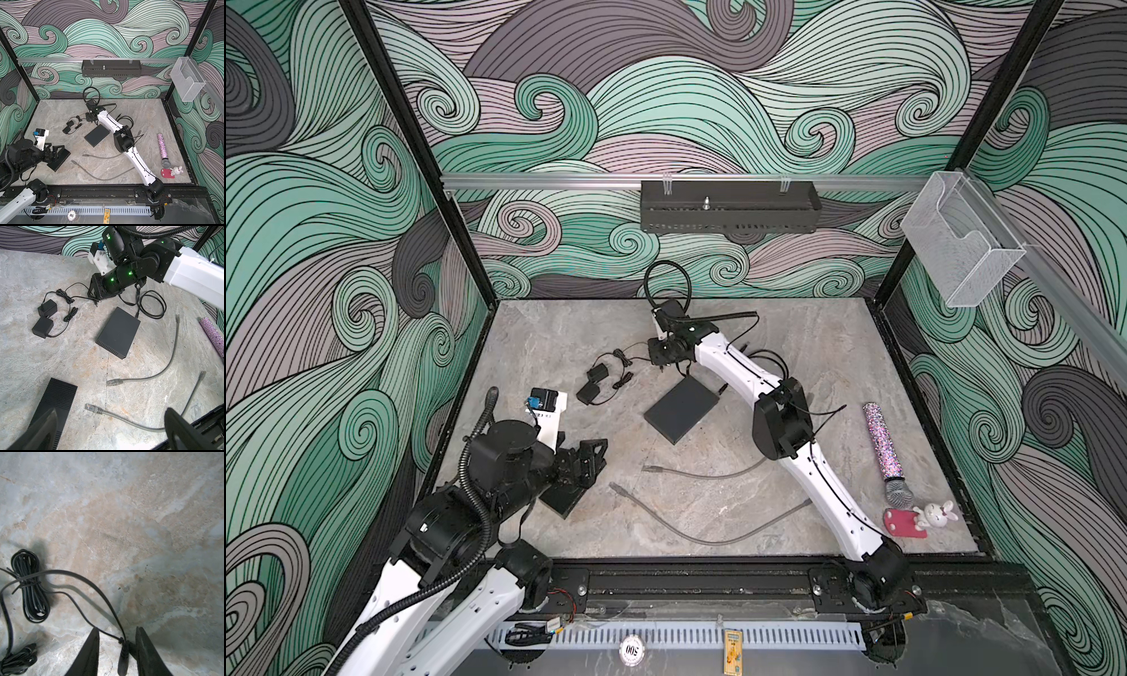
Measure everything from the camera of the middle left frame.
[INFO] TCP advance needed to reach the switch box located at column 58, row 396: 14.1 cm
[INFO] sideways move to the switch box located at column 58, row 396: Left by 11.5 cm
